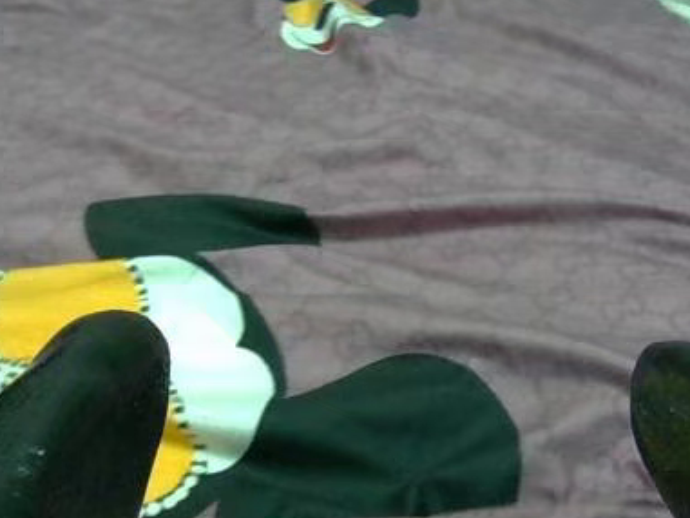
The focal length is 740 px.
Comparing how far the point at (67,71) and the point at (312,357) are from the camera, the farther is the point at (67,71).
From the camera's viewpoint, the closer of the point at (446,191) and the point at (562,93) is the point at (446,191).
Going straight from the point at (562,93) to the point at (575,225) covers 13.1 cm.
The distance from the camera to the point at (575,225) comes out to 34.3 cm.
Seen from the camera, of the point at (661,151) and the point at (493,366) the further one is the point at (661,151).
